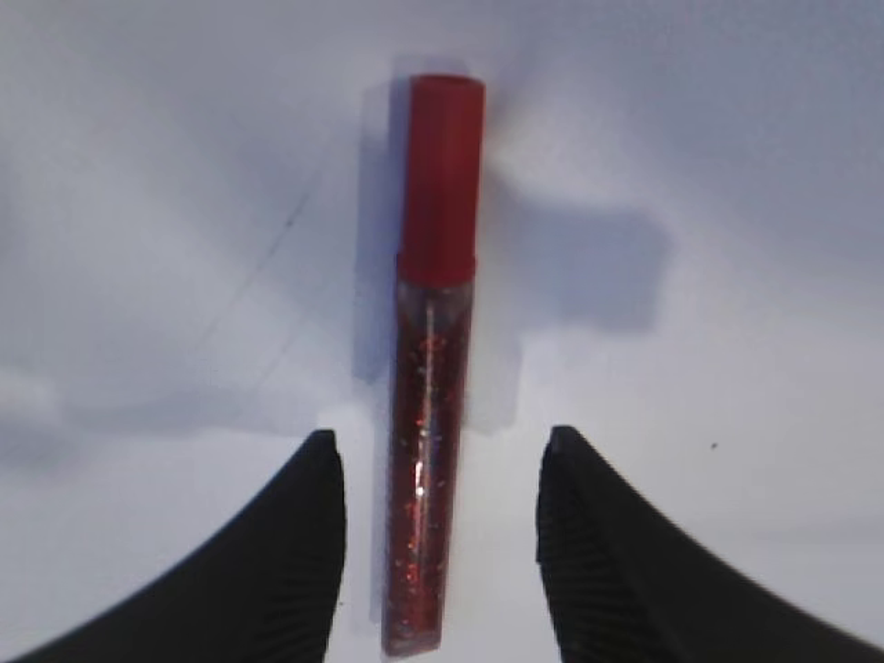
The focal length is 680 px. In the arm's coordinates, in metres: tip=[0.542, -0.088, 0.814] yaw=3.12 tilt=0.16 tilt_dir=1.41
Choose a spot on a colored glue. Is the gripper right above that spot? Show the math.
Colored glue: at (433, 415)
Where the gripper would land: (438, 413)
Error right in the image ≈ -0.001 m
Error up in the image ≈ -0.001 m
Image right, in the arm's axes = (cos(yaw), sin(yaw)) = (cos(3.12), sin(3.12)) = (-1.000, 0.022)
Image up, in the arm's axes = (-sin(yaw), cos(yaw)) = (-0.022, -1.000)
Move = error right × image right + error up × image up = -0.001 × (-1.000, 0.022) + (-0.001) × (-0.022, -1.000) = (0.001, 0.001) m
New position = tip + move = (0.542, -0.088) + (0.001, 0.001) = (0.543, -0.087) m
Distance to move = √(0.001² + 0.001²) = 0.001 m
Lined up (within 0.02 m)? 0.001 < 0.02, so yes
